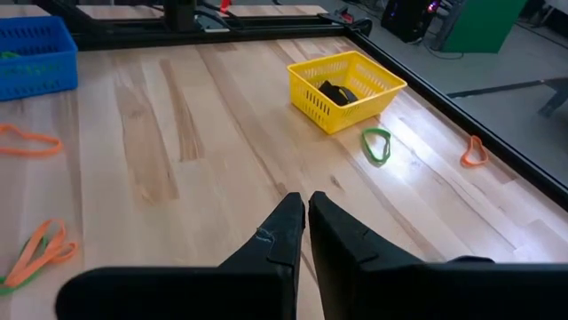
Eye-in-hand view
d(pixel x=277, y=141, pixel x=367, y=247) (centimeters): 31.9
camera range to pixel x=184, y=120 (centimeters): 38.0
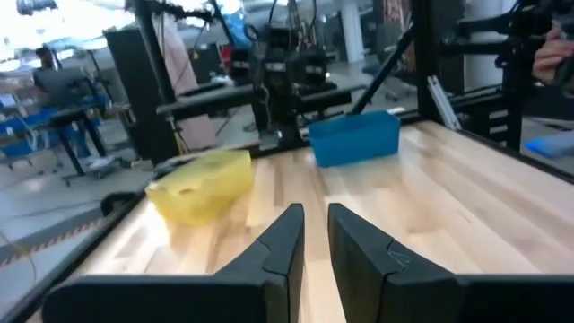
d(pixel x=253, y=278, pixel x=65, y=91) (centimeters): 504.9
camera range to pixel x=105, y=209 (centimeters): 63.5
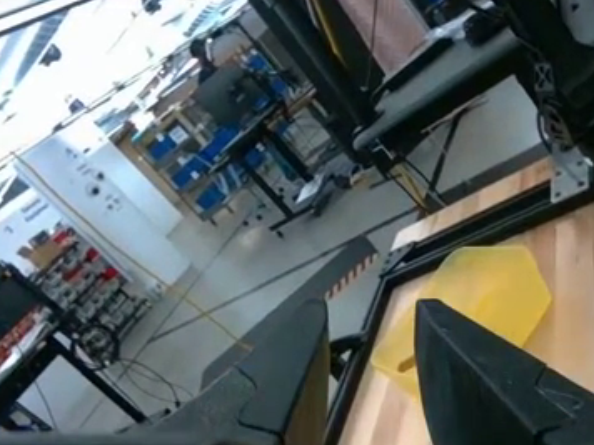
d(pixel x=186, y=69, pixel x=374, y=85) (centimeters): 448.0
camera range to pixel x=374, y=85 (centimeters): 133.3
